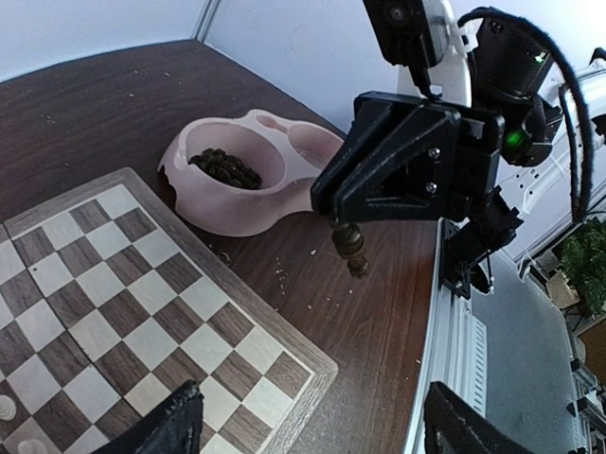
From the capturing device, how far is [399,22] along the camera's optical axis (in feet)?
0.440

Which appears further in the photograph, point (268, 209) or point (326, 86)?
point (326, 86)

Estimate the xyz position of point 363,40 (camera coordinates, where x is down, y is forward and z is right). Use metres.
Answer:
(-0.419, 0.587, 0.109)

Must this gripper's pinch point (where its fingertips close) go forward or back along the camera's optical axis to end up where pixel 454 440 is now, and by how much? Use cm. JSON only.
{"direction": "back", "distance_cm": 2.5}

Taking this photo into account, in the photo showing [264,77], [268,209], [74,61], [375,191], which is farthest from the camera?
[264,77]

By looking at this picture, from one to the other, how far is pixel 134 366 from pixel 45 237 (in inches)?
5.11

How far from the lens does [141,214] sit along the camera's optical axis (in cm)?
26.3

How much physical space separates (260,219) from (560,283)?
0.858m

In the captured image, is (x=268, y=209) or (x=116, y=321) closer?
(x=116, y=321)

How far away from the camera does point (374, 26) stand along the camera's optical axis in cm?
14.4

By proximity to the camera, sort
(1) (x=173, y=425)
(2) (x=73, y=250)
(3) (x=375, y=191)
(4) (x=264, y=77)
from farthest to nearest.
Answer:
1. (4) (x=264, y=77)
2. (2) (x=73, y=250)
3. (3) (x=375, y=191)
4. (1) (x=173, y=425)

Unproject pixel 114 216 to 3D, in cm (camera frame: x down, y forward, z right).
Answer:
(-1.8, 24.5, -17.5)

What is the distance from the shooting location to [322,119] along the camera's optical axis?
0.661 meters

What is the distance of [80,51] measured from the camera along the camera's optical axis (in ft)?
1.316

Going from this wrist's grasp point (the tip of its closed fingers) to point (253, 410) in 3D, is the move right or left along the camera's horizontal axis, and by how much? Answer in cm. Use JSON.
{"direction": "left", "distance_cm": 4.4}

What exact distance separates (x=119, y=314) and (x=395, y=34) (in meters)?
0.253

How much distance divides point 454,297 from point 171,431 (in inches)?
19.02

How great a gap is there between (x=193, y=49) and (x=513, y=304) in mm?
891

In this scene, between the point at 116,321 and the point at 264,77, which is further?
the point at 264,77

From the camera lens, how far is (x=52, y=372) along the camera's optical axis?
0.484 ft

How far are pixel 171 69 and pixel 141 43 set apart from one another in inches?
5.24

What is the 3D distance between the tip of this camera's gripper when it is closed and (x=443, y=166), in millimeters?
136

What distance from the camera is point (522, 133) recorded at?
22.7cm

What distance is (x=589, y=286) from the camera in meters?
0.638

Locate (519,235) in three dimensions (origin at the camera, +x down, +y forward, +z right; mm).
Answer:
(-5, 689, 523)

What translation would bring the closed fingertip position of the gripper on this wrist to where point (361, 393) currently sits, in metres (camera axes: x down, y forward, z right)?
(0.101, 0.192, 0.047)

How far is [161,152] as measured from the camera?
1.172ft
